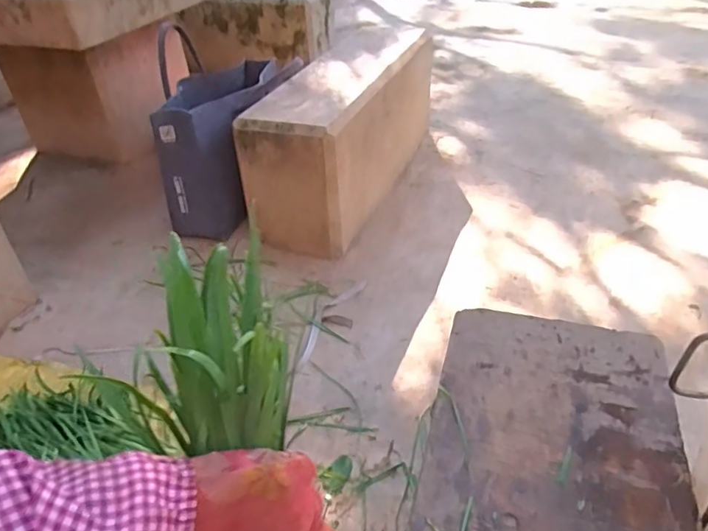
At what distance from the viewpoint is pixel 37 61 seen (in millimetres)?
1363

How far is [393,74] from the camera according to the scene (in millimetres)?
1310

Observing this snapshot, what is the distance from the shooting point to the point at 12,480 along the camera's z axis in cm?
24.4

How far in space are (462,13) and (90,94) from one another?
1855 millimetres

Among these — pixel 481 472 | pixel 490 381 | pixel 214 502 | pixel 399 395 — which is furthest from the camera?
pixel 399 395

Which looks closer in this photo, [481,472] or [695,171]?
[481,472]

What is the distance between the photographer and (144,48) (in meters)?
1.429

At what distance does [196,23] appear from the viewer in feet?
6.615

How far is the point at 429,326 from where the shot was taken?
1074 millimetres

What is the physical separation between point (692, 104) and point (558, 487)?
162.6cm

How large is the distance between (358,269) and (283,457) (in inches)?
35.91

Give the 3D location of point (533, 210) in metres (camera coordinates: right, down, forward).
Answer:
(0.449, -0.139, 1.379)

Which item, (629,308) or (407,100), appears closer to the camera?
(629,308)

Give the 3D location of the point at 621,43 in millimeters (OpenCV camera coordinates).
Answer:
(1093, -909, 2243)

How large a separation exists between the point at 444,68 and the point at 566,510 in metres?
1.790

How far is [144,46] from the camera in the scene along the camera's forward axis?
142.7cm

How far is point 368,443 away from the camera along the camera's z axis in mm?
882

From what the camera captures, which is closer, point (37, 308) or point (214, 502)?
point (214, 502)

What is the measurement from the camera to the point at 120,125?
1498 millimetres

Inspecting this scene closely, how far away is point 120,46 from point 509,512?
1.380 meters

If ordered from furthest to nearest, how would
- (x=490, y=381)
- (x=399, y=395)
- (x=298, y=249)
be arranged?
(x=298, y=249) → (x=399, y=395) → (x=490, y=381)

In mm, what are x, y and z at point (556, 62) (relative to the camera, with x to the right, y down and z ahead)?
(760, -760, 2059)

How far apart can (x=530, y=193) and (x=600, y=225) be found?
205 millimetres
